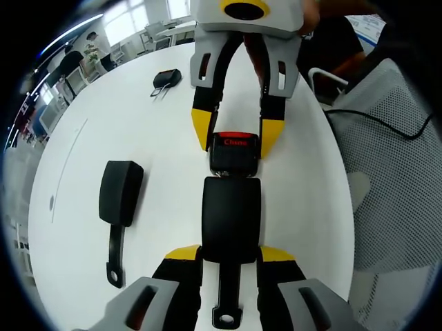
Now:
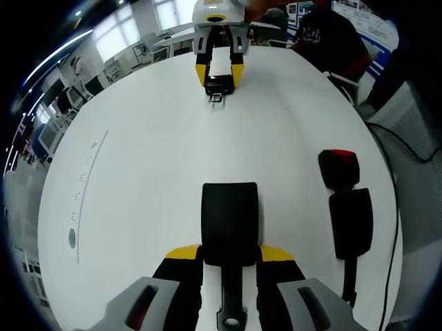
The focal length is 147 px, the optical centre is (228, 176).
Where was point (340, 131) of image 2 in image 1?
hidden
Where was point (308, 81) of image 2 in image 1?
hidden
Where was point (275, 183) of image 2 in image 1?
[167, 156]
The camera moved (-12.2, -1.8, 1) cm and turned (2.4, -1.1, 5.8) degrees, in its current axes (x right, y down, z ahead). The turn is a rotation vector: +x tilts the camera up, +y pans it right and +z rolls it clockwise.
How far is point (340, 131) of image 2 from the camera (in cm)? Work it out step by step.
Same point in image 1: hidden, so can't triangulate
Depth: about 18.3 cm
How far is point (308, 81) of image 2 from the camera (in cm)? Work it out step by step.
Same point in image 1: hidden, so can't triangulate
Depth: about 25.2 cm
